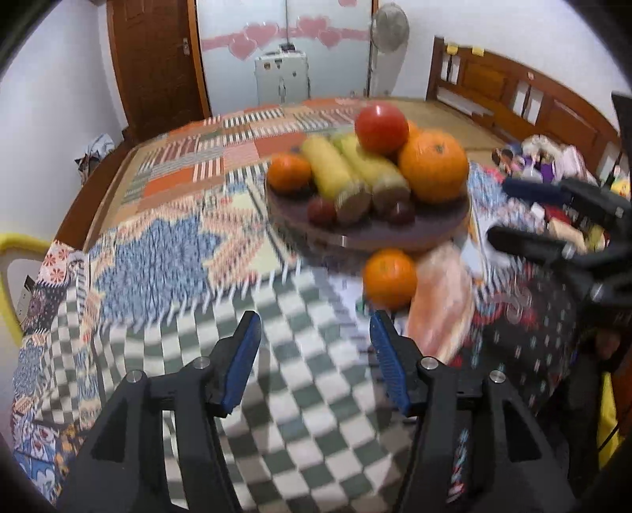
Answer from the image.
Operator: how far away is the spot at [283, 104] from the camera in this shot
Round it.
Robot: It's roughly 109 cm from the lens.
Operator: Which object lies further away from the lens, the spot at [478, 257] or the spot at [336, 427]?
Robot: It's the spot at [478, 257].
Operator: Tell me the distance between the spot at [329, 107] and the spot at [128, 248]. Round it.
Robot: ~112 cm
